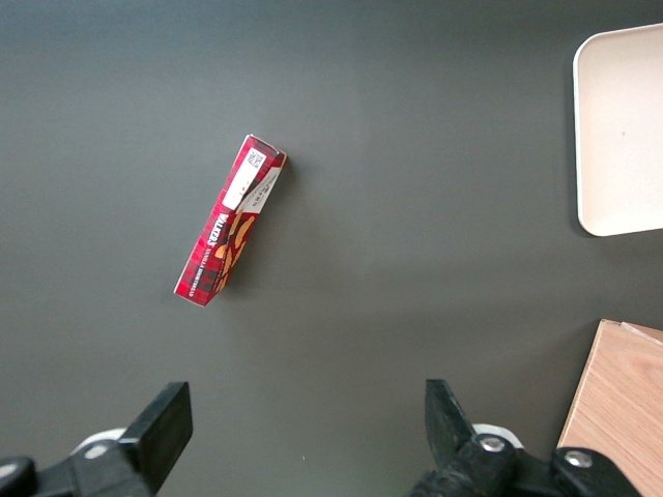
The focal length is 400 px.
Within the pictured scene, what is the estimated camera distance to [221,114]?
530 mm

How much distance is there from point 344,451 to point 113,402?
14.06 inches

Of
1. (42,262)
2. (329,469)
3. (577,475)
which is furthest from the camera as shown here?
(329,469)

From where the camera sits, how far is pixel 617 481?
8.7cm

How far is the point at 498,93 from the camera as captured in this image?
52.8 cm

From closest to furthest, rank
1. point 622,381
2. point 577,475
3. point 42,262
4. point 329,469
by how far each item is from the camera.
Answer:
point 577,475, point 622,381, point 42,262, point 329,469

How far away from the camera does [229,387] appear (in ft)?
1.963

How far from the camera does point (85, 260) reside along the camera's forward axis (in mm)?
563

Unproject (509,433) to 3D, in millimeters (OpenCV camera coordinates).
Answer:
(262, 269, 598)

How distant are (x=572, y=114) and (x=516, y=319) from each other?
290mm

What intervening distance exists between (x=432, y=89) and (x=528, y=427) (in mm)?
519

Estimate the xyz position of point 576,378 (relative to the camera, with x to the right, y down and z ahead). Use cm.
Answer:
(36.0, 18.5, 59.3)

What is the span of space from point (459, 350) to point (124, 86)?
0.588m

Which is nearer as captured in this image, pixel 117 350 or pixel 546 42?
pixel 546 42

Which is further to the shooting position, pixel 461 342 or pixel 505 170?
pixel 461 342

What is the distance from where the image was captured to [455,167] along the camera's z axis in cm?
54.4

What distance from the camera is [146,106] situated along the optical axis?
0.529m

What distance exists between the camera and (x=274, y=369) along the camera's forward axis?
0.594 meters

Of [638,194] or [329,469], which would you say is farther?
[329,469]

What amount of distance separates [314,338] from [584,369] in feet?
1.308

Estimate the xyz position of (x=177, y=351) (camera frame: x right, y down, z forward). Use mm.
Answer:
(-229, 143, 586)

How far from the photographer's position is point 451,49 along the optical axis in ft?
1.699

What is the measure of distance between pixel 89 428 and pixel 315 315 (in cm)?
39.8
